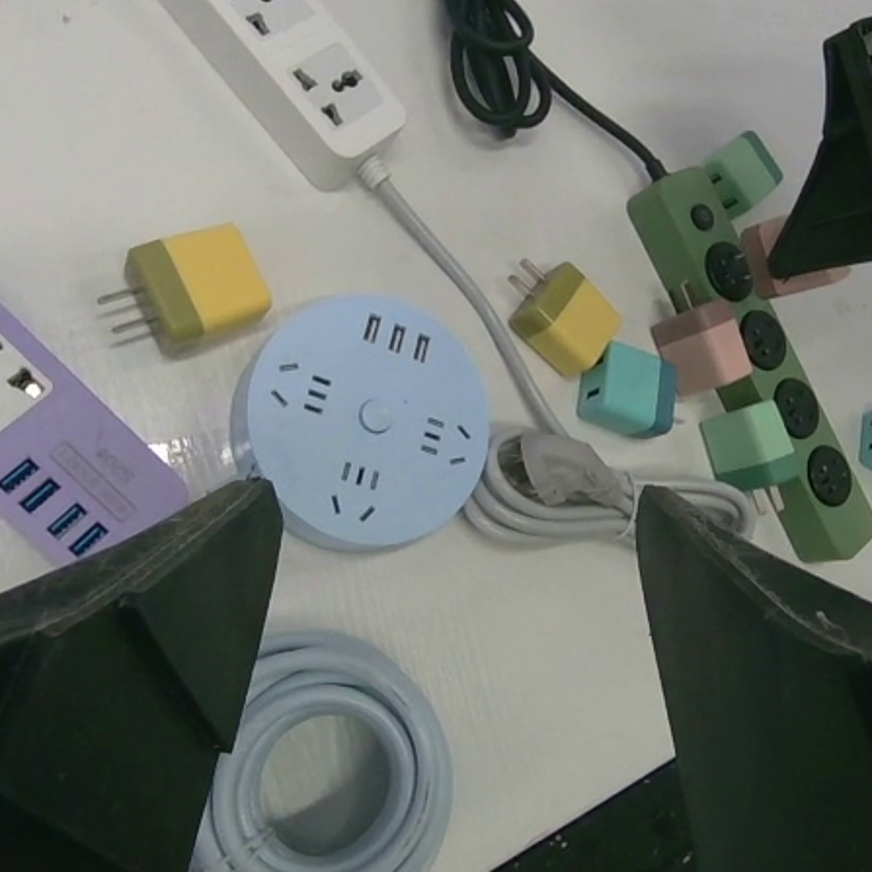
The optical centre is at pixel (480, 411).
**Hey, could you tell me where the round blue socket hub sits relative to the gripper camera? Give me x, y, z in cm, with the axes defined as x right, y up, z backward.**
(-4.9, 0.3, -31.8)

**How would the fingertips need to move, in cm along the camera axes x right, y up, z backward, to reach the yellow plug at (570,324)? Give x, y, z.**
(5.0, 5.9, -23.3)

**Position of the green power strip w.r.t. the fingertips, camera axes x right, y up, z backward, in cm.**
(11.9, 12.3, -28.5)

